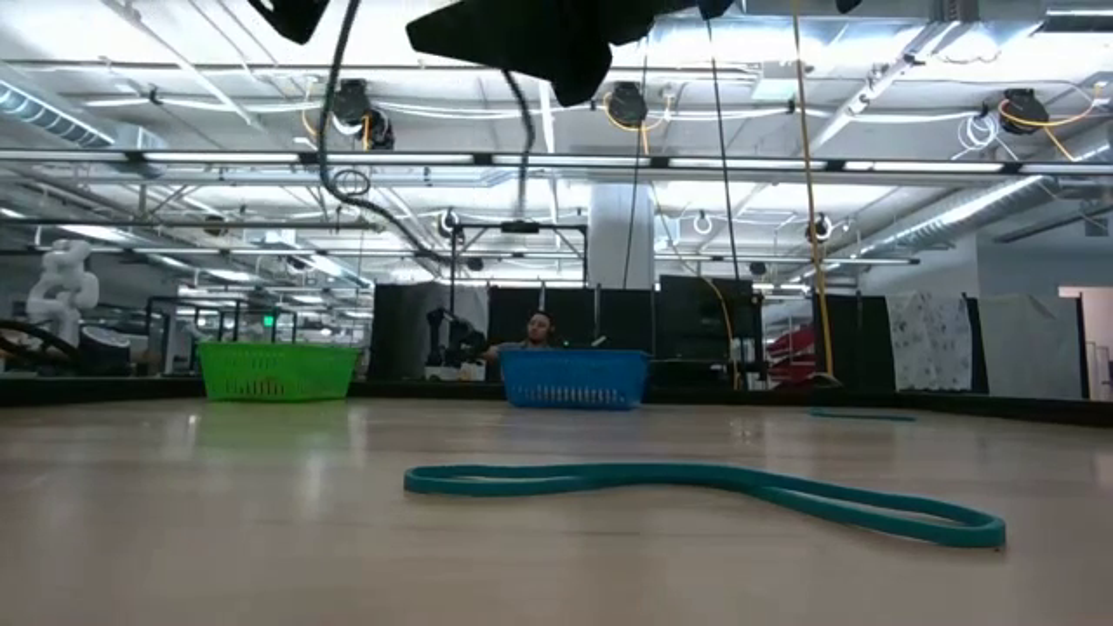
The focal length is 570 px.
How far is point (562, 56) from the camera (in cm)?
27.0
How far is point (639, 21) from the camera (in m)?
0.251
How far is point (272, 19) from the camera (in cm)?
29.3
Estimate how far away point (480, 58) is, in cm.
26.4
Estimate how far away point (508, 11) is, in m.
0.263
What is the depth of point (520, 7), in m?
0.265
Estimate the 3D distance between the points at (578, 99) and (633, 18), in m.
0.074
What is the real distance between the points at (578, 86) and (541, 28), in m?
0.039
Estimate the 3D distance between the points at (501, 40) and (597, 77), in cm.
5.8
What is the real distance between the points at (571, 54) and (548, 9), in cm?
5.4
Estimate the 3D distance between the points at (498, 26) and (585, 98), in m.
0.076
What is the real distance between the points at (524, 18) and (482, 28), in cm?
2.1
